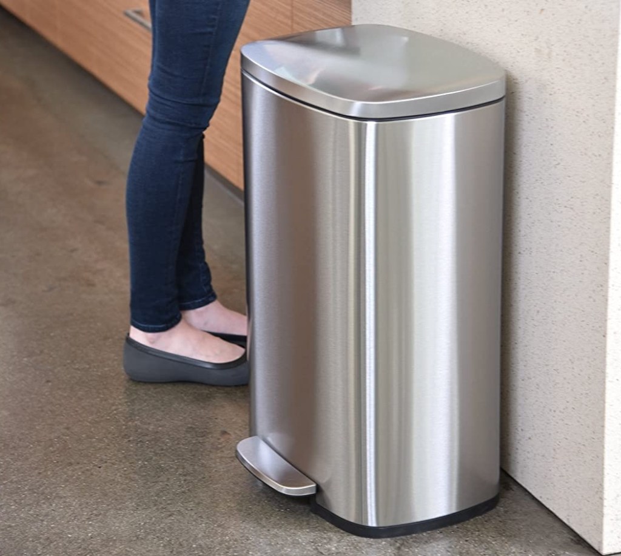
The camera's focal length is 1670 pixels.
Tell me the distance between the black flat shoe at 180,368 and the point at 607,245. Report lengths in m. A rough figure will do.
About 1.0m
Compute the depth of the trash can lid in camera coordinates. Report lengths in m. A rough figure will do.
About 2.4m
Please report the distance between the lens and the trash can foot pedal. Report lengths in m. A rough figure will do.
About 2.7m
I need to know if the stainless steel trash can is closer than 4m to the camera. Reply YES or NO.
YES
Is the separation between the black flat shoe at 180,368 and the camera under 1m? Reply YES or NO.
NO
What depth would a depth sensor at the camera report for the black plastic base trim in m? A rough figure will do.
About 2.6m
